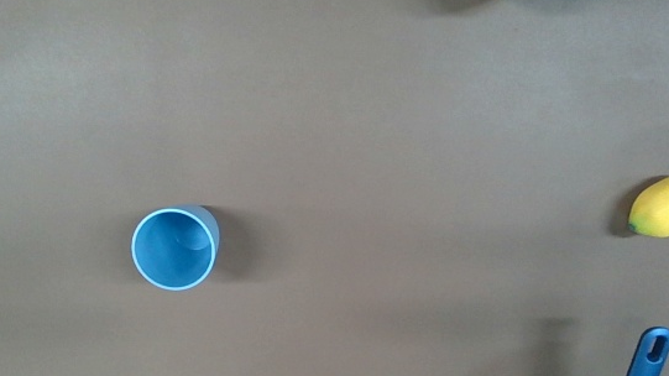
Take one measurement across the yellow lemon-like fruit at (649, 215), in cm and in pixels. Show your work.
True size ~ 5.2 cm
Edge pixels: (649, 186), (649, 235)
Size in pixels = 235 - 186 = 49 px
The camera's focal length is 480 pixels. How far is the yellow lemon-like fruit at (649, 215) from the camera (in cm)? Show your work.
Depth = focal length * true size / size in pixels = 480 * 5.2 / 49 = 50.9 cm
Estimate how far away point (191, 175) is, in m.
0.534
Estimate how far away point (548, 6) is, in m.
0.481
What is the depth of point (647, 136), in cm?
51.1
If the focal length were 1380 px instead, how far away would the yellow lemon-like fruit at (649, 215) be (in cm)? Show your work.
Depth = focal length * true size / size in pixels = 1380 * 5.2 / 49 = 146.4 cm
